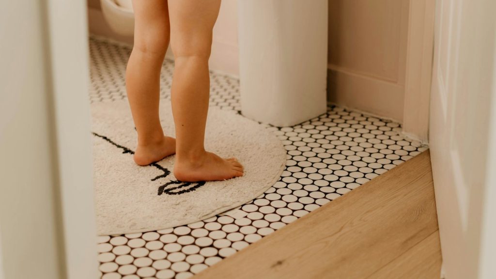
the white plush bath mat camera depth (feet) = 6.9
